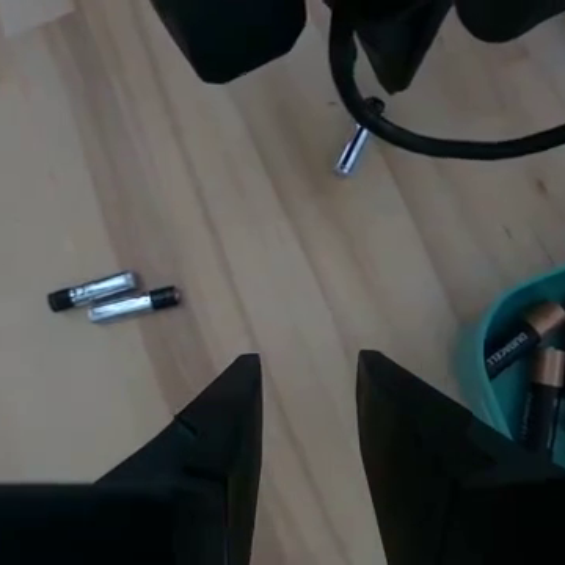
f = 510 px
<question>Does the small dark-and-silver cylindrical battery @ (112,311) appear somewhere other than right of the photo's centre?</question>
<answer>yes</answer>
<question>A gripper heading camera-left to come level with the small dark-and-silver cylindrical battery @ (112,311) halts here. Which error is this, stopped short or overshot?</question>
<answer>stopped short</answer>
